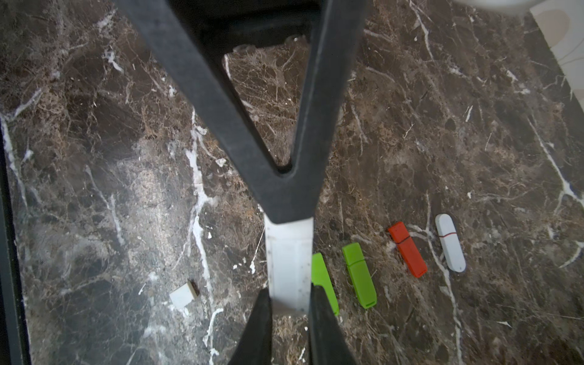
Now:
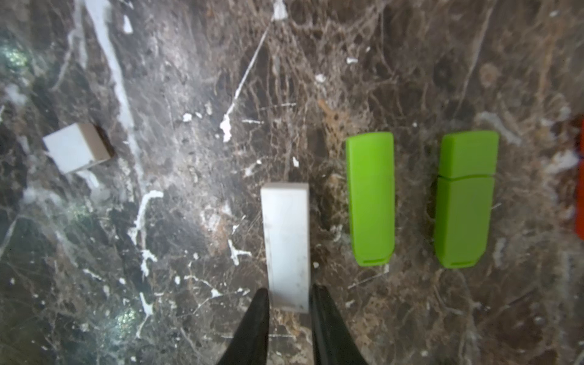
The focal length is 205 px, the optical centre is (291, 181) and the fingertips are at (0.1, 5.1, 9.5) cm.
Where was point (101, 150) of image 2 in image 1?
[194, 293]
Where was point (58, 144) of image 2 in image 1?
[176, 295]
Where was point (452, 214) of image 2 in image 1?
[356, 280]
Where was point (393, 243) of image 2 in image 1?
[338, 303]
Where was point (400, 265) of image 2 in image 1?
[346, 315]
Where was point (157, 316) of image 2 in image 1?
out of view
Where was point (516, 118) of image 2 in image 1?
[365, 234]
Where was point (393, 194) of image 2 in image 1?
[329, 278]
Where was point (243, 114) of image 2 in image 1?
[259, 259]
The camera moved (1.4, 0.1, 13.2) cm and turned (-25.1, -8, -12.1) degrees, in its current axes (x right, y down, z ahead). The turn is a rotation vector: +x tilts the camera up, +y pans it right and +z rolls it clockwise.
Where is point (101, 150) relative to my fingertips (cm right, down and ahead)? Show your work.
In image 1: (194, 293)
Lens distortion: small
Corrected for the turn = (194, 293) rotated by (25.1, 8, 12.1) degrees = (226, 175)
Disparity in x = 226 - 101 = 125 px
Pixels from centre = 226 - 291 = -65 px
Depth = (focal length * move right - pixels from centre * move ahead) / disparity = (205 * 1.4 - (-65) * 13.2) / 125 = (287 - (-858)) / 125 = 1145 / 125 = 9.2 cm
Right of the camera = (x - centre x) * depth / focal length = (101 - 291) * 9.2 / 205 = -8.5 cm
Down from the camera = (y - centre y) * depth / focal length = (150 - 181) * 9.2 / 205 = -1.4 cm
From the fingertips = (right, down, depth) - fingertips = (-8.5, -1.4, 9.2) - (0.1, 5.1, 9.5) = (-8.6, -6.5, -0.3) cm
Between the fingers? no
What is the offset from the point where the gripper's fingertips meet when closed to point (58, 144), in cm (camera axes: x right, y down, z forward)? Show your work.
In image 1: (176, 295)
Lens distortion: small
Corrected for the turn = (176, 295) rotated by (25.1, 8, 12.1) degrees = (212, 173)
Disparity in x = 212 - 58 = 154 px
Pixels from centre = 212 - 291 = -79 px
Depth = (focal length * move right - pixels from centre * move ahead) / disparity = (205 * 1.4 - (-79) * 13.2) / 154 = (287 - (-1042.8)) / 154 = 1329.8 / 154 = 8.6 cm
Right of the camera = (x - centre x) * depth / focal length = (58 - 291) * 8.6 / 205 = -9.8 cm
Down from the camera = (y - centre y) * depth / focal length = (144 - 181) * 8.6 / 205 = -1.6 cm
From the fingertips = (right, down, depth) - fingertips = (-9.8, -1.6, 8.6) - (0.1, 5.1, 9.5) = (-9.9, -6.7, -0.9) cm
Between the fingers? no
